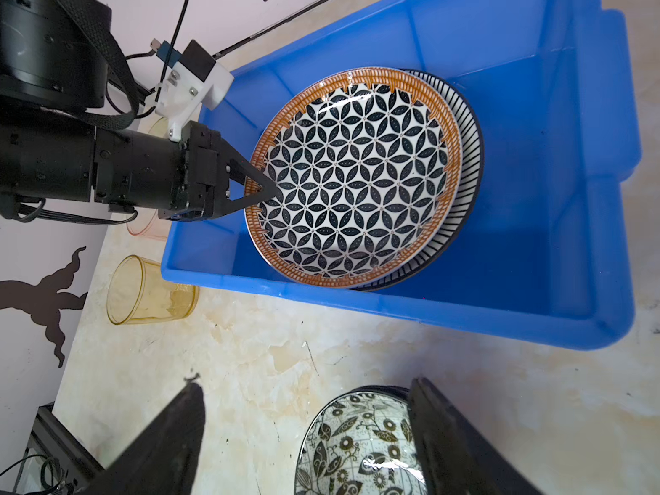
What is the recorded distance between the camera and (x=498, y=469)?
0.064 meters

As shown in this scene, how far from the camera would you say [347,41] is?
263 mm

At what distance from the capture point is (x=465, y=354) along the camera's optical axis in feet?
0.785

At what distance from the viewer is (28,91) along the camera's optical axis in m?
0.146

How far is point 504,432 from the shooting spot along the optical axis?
219 mm

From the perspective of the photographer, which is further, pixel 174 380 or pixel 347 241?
pixel 174 380

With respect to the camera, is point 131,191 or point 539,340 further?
point 131,191

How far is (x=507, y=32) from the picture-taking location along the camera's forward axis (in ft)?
0.801

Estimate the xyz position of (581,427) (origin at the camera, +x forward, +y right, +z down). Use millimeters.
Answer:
(202, 159, 107)

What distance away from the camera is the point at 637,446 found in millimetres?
191

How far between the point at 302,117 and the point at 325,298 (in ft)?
0.692

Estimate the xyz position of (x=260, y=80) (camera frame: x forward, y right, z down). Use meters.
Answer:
(0.320, -0.084, -0.185)

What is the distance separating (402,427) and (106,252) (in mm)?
669

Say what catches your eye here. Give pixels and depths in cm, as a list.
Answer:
- floral bowl (360, 444): 21.3 cm
- striped plate (469, 168): 21.4 cm

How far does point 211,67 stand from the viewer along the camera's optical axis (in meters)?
0.250

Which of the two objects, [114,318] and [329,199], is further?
[114,318]

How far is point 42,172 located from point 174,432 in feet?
0.656

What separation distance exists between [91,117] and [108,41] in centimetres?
5.0
